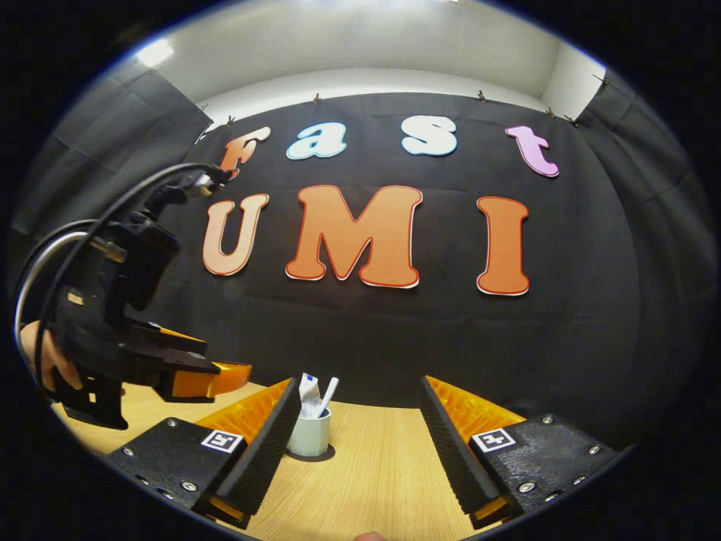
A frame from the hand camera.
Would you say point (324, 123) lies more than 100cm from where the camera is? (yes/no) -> no
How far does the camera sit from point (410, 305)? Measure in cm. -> about 57.3cm
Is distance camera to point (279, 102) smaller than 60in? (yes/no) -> yes
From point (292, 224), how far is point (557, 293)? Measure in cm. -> about 79.5cm
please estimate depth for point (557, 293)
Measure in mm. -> about 500mm
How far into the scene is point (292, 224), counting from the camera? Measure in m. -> about 0.662m
